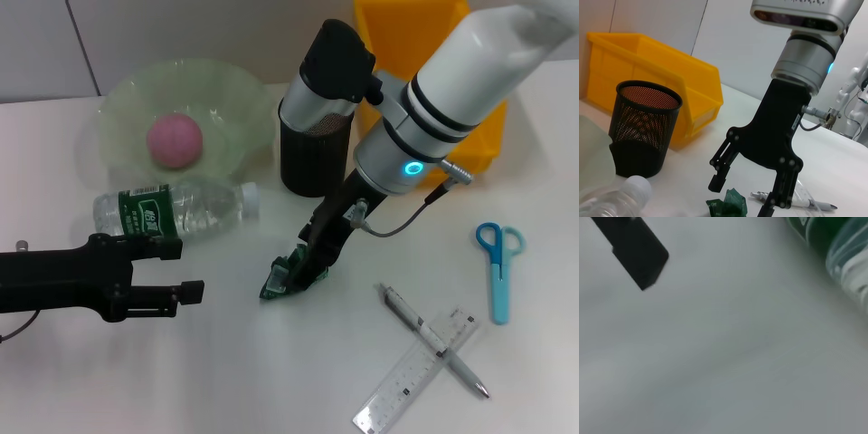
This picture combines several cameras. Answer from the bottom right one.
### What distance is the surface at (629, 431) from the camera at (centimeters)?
approx. 26.5 centimeters

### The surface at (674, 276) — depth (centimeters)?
approx. 30.1 centimeters

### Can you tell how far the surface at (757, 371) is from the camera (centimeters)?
approx. 26.7 centimeters

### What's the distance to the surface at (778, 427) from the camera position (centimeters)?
approx. 25.3 centimeters

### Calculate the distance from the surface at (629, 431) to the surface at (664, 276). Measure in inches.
approx. 3.5 inches

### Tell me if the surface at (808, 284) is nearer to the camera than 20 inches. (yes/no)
yes

